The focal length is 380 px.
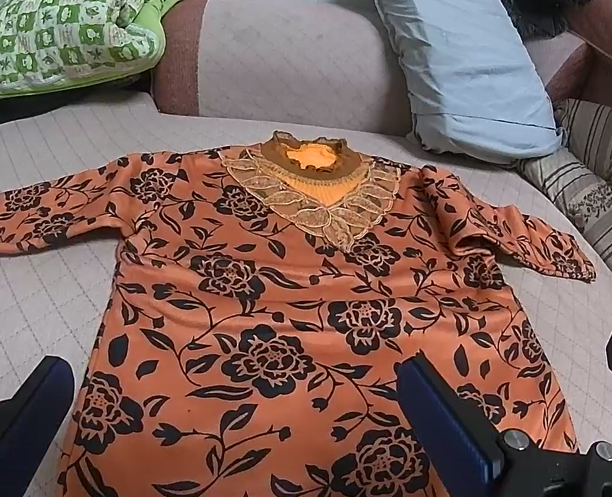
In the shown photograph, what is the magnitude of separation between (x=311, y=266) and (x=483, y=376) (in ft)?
0.700

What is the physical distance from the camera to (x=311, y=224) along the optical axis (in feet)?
1.500

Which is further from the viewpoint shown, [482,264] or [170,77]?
[170,77]

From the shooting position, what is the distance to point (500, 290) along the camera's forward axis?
1.322 ft

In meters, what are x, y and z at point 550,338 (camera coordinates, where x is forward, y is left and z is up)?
(0.395, -0.312, -0.108)

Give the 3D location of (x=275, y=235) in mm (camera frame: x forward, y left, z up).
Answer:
(431, 34, 14)

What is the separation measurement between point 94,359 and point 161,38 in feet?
1.884

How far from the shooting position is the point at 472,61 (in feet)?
1.974

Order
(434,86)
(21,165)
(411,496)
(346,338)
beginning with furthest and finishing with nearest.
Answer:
1. (434,86)
2. (21,165)
3. (346,338)
4. (411,496)

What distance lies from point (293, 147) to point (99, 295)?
1.189 ft

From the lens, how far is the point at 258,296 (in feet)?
1.178

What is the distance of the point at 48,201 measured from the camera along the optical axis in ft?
1.289

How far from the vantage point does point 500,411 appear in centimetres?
30.2

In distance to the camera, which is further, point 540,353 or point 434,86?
point 434,86

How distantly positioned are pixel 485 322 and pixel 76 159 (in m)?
0.581

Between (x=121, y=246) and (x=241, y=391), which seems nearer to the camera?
(x=241, y=391)

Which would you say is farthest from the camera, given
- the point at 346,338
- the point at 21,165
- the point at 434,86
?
the point at 434,86

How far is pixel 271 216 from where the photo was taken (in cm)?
45.2

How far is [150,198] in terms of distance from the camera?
0.424m

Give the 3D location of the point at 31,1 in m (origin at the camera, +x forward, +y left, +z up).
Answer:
(0.431, 0.456, 0.448)

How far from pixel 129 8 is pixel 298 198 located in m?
0.490

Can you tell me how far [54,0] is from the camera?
432mm

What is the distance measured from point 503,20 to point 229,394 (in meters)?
0.934
